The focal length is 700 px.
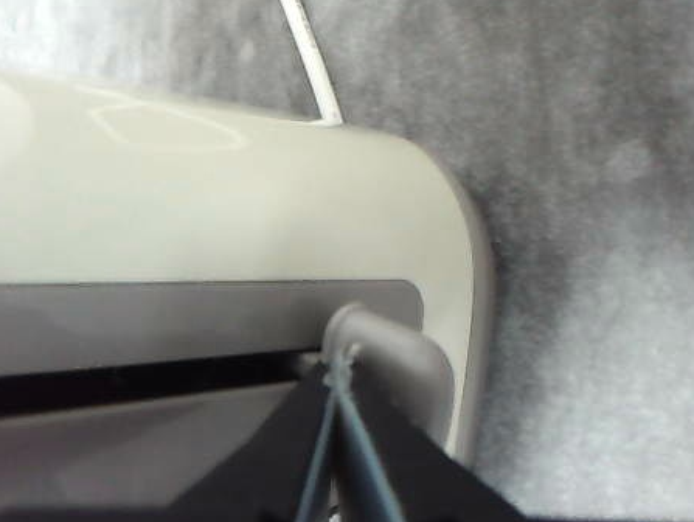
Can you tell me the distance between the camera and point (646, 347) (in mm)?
165

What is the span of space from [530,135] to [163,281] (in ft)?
0.360

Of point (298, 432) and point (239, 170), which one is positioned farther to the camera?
point (239, 170)

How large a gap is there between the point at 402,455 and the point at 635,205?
0.331 ft

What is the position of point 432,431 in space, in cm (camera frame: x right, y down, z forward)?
(1.6, 3.2, 13.4)

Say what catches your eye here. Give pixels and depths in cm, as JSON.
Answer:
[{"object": "button", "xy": [387, 354], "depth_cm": 13.4}]

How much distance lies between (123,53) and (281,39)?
0.473 ft

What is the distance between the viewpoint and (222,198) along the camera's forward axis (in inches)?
5.13

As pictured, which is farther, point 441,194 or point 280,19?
point 280,19

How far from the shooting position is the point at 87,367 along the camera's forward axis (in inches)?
4.44

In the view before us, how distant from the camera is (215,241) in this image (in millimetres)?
127

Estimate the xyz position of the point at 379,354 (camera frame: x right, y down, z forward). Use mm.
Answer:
(6, 18, 134)

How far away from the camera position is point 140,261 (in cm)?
11.7

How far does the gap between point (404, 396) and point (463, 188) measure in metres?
0.078

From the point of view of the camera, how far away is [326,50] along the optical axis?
0.245 meters

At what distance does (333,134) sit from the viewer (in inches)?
6.66

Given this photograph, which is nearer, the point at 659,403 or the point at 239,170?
the point at 239,170

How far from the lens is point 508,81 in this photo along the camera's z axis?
189 mm
